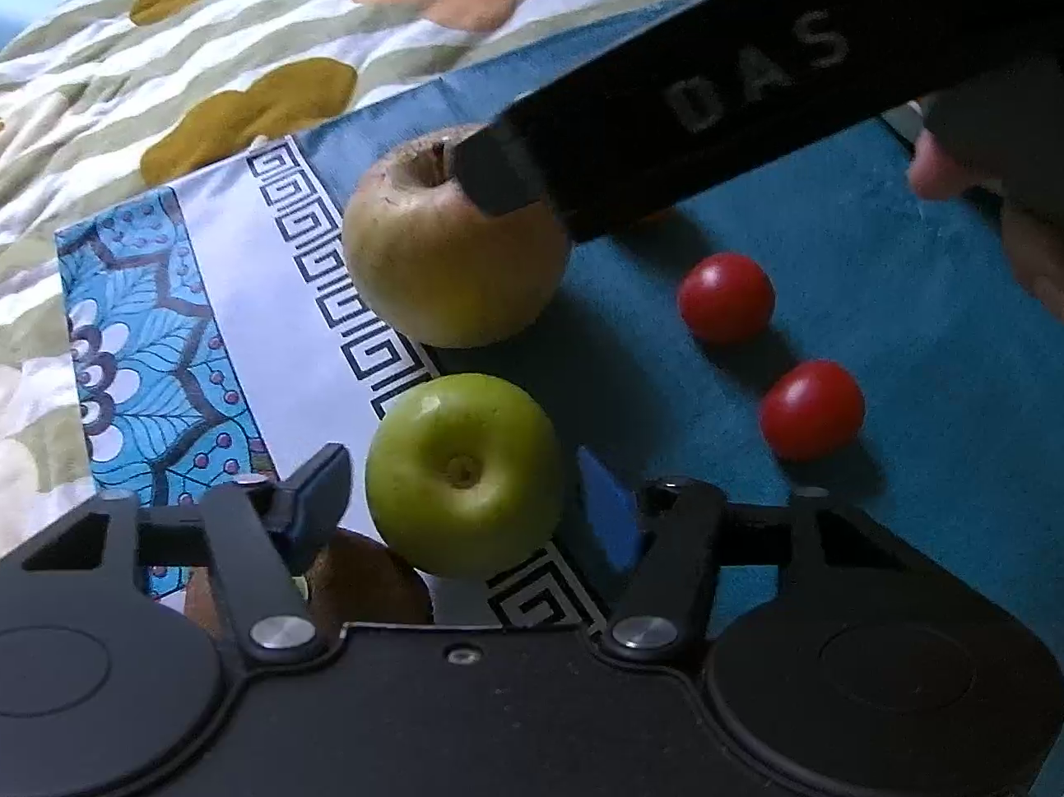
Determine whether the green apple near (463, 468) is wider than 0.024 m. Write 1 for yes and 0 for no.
1
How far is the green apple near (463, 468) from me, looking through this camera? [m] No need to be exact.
approx. 0.13 m
